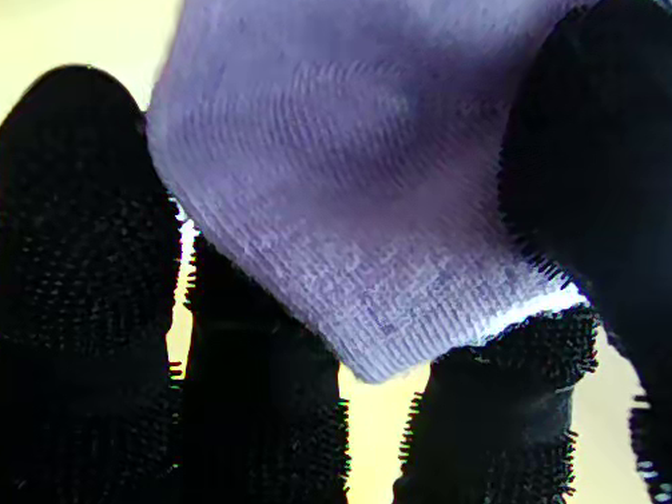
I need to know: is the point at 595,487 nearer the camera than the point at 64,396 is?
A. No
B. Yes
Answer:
A. No
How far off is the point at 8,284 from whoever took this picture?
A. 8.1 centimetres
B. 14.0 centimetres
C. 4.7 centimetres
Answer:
A. 8.1 centimetres
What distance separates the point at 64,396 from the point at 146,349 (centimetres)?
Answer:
1.1 centimetres
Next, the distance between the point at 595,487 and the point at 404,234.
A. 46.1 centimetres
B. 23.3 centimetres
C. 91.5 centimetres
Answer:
C. 91.5 centimetres
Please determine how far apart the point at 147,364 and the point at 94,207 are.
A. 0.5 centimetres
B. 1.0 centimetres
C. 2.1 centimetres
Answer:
C. 2.1 centimetres
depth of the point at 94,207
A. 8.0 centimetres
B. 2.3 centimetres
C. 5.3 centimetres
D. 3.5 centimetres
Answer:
A. 8.0 centimetres
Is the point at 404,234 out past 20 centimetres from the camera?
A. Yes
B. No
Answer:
B. No
